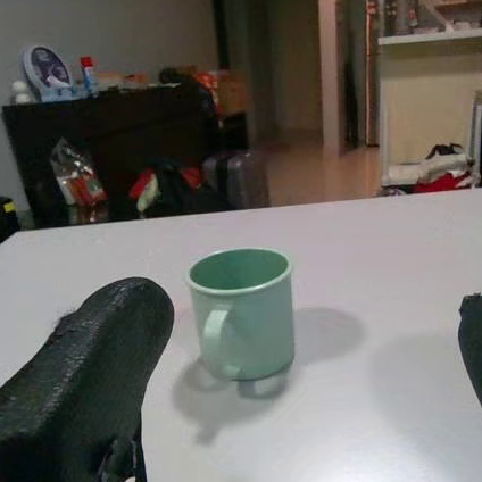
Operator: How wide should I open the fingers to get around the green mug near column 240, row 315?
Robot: 6.9 cm
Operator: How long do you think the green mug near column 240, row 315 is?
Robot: 10.0 cm
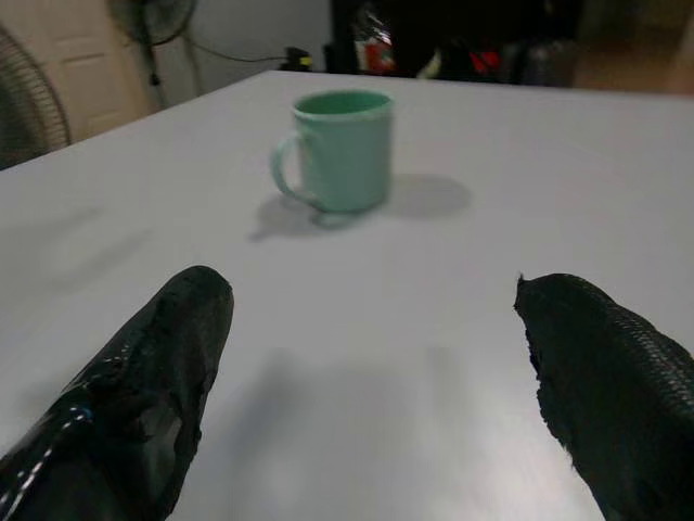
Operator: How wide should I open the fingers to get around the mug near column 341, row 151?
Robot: 8.9 cm
